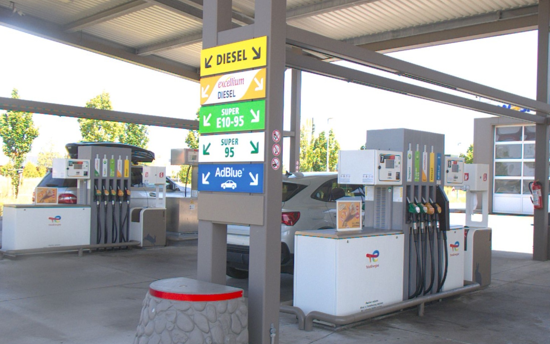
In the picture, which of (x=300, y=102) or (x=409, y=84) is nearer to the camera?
(x=409, y=84)

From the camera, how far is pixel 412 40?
48.7ft

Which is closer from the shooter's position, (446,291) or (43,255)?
(446,291)

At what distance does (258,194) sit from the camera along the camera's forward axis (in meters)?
5.09

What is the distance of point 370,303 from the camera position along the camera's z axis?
624 cm

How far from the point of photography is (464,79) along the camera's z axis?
741 cm

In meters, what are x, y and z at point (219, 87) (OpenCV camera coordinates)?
(-0.50, -0.72, 5.43)

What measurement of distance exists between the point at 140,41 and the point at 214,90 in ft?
44.3

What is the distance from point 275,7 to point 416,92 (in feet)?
11.4

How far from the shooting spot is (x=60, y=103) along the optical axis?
1091 centimetres

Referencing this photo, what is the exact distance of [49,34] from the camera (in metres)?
16.7

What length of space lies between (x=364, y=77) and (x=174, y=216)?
7376 mm

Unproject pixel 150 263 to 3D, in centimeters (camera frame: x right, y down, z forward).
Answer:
(-215, 150, 1036)

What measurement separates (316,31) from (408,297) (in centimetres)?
313

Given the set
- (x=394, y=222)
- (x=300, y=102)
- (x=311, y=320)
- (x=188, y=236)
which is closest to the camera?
(x=311, y=320)

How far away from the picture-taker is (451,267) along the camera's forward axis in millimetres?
7391

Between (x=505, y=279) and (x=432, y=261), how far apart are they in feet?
8.43

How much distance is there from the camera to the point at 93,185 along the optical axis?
11.7 meters

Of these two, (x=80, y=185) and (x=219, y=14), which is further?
(x=80, y=185)

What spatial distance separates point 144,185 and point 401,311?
29.5 ft

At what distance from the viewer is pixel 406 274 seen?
21.9 ft

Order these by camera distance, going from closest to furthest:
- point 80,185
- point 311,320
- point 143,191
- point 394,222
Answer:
point 311,320, point 394,222, point 80,185, point 143,191

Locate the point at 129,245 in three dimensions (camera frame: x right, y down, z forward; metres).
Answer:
(-2.96, 1.42, 12.24)
